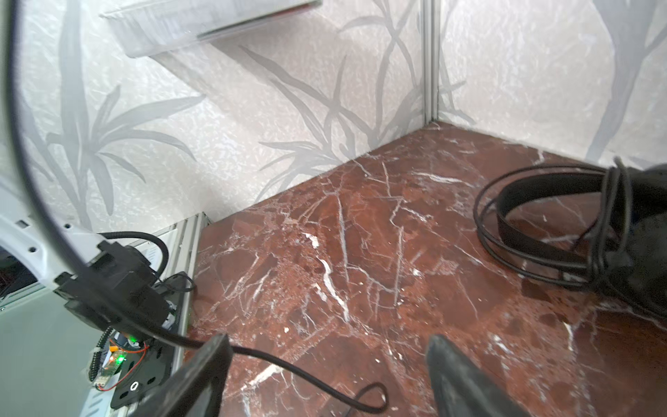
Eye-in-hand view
(1) Please tell me the depth of the point at (158, 174) as seen from the camera.
Solution: Somewhere near 57.4 centimeters.
(2) Looking at this photo, would you say the point at (402, 211) is nearer to the camera than the point at (476, 283)? (yes/no)
Solution: no
(3) Estimate the distance that separates the point at (127, 261) and the point at (505, 181).
Solution: Close to 60.2 centimeters.
(4) The point at (400, 139) — depth?
Solution: Roughly 65.0 centimeters from the viewpoint.
(5) Looking at this photo, what's the depth of the point at (127, 261)?
Solution: Maybe 30.5 centimeters.
(6) What is the direct line distance between the point at (542, 54) and the point at (158, 174)?
Solution: Around 84.1 centimeters.
(7) Compute the norm of the vector from the point at (476, 283) to the point at (400, 139).
Solution: I get 44.3 centimeters.
(8) Camera-to-point at (542, 54) range?
Solution: 43.4 centimeters or so.
